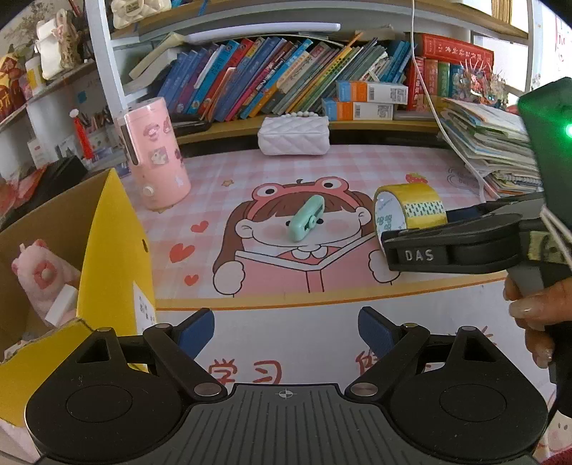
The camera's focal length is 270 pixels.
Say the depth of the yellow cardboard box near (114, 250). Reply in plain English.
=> The distance from the camera to the yellow cardboard box near (114, 250) is 18.6cm.
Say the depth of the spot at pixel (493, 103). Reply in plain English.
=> The distance from the camera to the spot at pixel (493, 103) is 41.1cm.
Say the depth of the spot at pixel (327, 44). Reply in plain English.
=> The distance from the camera to the spot at pixel (327, 44) is 43.9cm.
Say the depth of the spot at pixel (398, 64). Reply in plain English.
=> The distance from the camera to the spot at pixel (398, 64) is 44.1cm.
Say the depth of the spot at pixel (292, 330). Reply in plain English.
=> The distance from the camera to the spot at pixel (292, 330) is 21.9cm.
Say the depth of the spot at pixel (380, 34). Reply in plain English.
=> The distance from the camera to the spot at pixel (380, 34) is 43.3cm.
